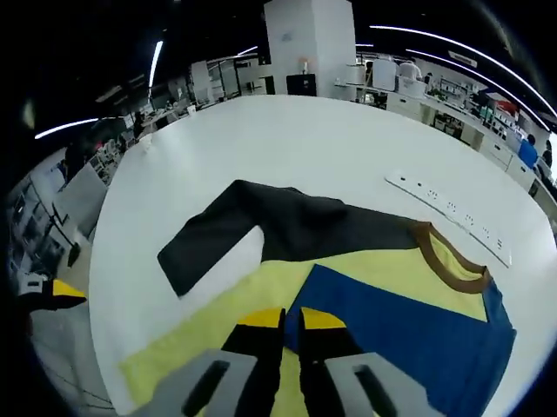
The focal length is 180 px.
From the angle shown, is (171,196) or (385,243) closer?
(385,243)

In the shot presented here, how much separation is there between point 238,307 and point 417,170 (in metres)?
0.390

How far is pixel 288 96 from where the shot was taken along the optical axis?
3.200ft

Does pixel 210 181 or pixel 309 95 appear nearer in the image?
pixel 210 181

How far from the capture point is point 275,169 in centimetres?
32.7

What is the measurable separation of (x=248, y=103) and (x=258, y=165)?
35.55 inches

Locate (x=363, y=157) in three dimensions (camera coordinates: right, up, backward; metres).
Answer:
(0.154, 0.134, -0.335)

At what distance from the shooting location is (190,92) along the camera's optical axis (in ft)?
13.140

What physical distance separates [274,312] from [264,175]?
25.9 centimetres

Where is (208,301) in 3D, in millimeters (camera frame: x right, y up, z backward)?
(-83, -82, -169)

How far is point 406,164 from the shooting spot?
313mm

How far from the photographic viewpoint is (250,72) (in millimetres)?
4224

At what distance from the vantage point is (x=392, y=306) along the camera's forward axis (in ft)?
0.461

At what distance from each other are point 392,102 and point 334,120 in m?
1.679

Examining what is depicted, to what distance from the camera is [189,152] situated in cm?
47.3

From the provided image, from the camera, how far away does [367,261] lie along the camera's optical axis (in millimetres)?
181

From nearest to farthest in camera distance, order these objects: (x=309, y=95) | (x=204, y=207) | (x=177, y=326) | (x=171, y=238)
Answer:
(x=177, y=326) → (x=171, y=238) → (x=204, y=207) → (x=309, y=95)

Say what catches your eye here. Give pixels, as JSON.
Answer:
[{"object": "white strip", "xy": [448, 213]}, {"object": "brown collar", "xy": [452, 256]}]
